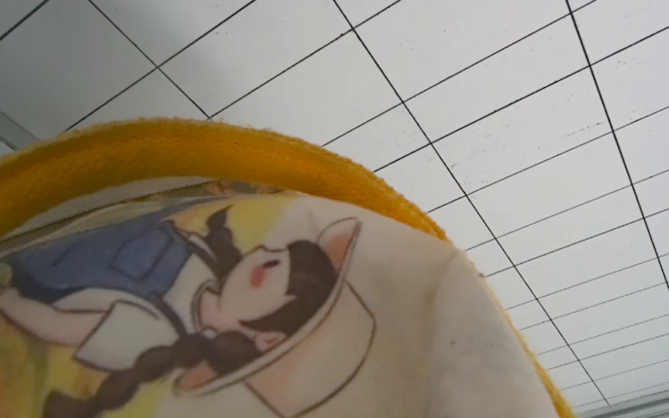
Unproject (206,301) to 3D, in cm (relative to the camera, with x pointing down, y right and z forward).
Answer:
(2.2, -3.2, 13.6)

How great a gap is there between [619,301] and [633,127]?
291 millimetres

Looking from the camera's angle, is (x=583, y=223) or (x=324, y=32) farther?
(x=583, y=223)

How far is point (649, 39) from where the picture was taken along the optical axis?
14.56 inches

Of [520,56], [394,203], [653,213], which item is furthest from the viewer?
[653,213]

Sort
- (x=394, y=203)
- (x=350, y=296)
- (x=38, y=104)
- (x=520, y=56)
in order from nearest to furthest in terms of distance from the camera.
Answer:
(x=350, y=296) < (x=394, y=203) < (x=520, y=56) < (x=38, y=104)

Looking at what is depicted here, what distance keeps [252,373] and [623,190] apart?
1.612 feet

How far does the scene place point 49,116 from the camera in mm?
477

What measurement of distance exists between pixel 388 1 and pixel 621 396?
0.787m

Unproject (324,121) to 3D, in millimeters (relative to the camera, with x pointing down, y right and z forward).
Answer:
(-76, -6, 464)

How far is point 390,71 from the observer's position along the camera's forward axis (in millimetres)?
418

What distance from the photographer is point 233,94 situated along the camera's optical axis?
17.72 inches

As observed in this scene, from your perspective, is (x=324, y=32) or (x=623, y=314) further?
(x=623, y=314)

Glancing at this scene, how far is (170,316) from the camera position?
5.38 inches

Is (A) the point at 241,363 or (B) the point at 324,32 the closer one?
(A) the point at 241,363

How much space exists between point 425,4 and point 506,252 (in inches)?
12.38

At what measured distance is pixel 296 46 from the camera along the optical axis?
41.3cm

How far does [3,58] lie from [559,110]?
1.526ft

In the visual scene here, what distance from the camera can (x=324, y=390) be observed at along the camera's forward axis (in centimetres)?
11.7

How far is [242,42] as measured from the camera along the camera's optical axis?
415 mm

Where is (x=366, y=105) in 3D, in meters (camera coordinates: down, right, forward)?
(-0.088, 0.032, 0.446)

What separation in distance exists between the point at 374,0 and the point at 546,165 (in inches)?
9.20

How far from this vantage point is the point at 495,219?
0.536m
